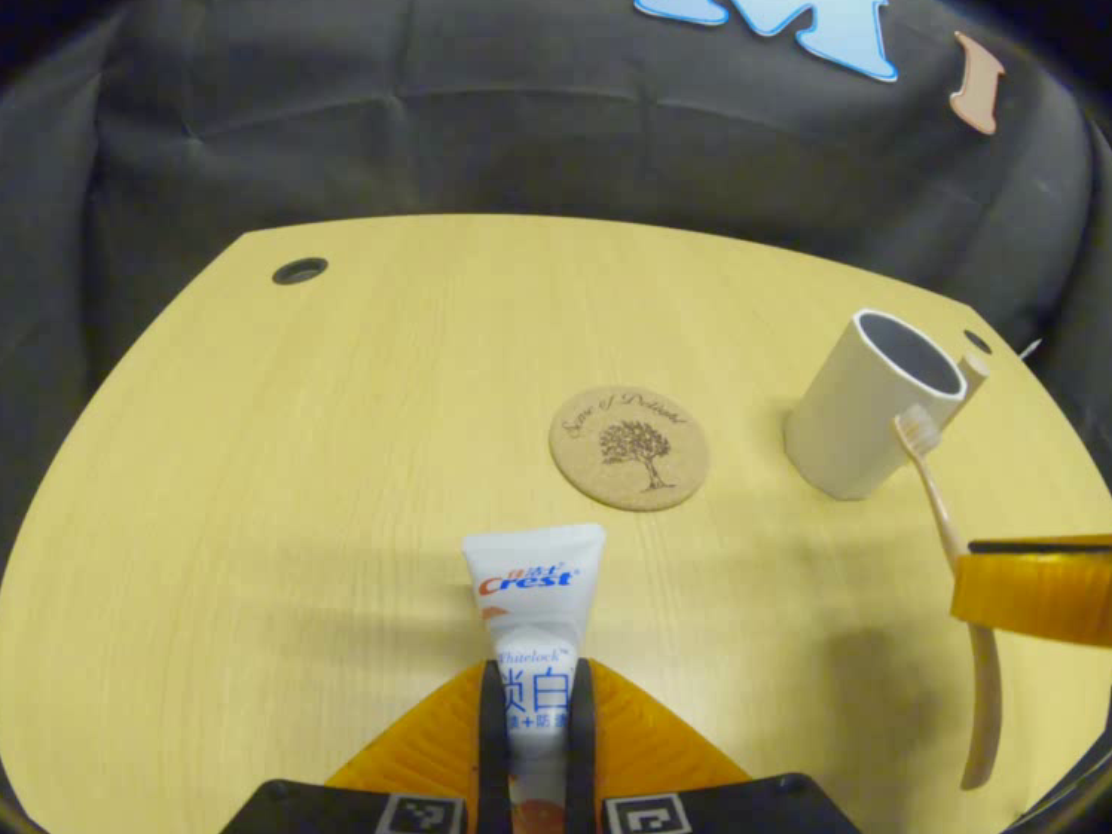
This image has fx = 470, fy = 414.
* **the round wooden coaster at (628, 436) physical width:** 10.1 cm
